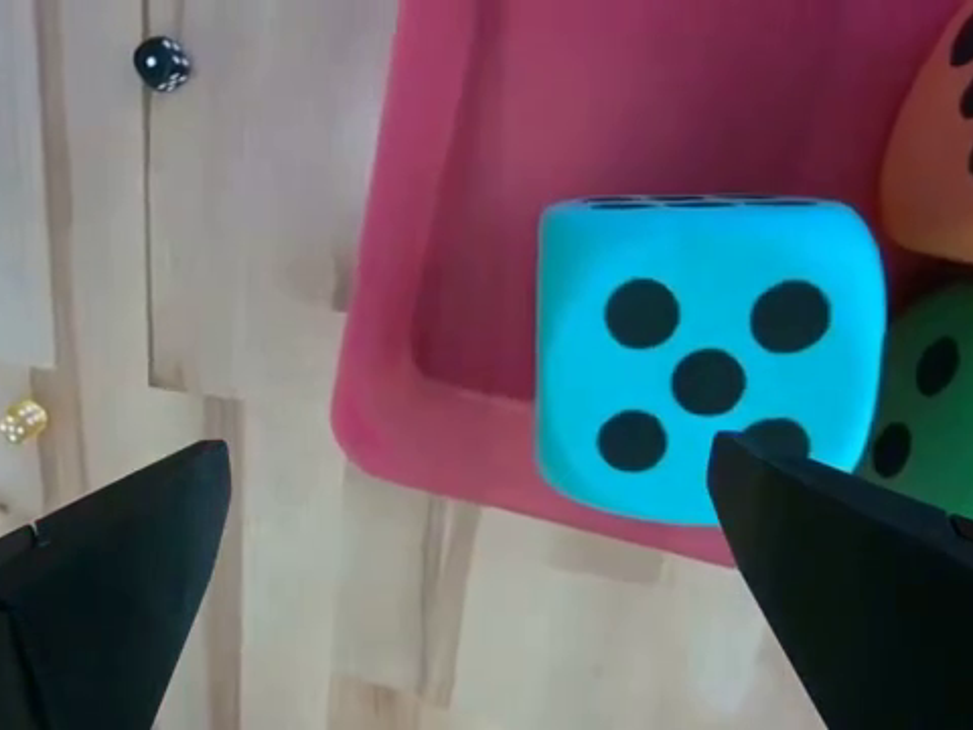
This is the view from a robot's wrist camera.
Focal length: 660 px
Query: After turning this image a quarter turn clockwise, is the teal die at [712, 293] below or above the tiny yellow die at [23, 424]?
Result: Below
Query: If a depth image from this camera shows near things brighter, would the teal die at [712, 293] appear darker than the tiny yellow die at [23, 424]?
Result: No
Query: A rangefinder aimed at the teal die at [712, 293] accidentally measured the tiny yellow die at [23, 424] instead. Is the resulting reading for the teal die at [712, 293] too low or too high?
Result: Too high
Query: If the box drawn around the tiny yellow die at [23, 424] is expanded until it covers the teal die at [712, 293] too, which vertical edge of the box stays where it was, the right or left one?
Result: Left
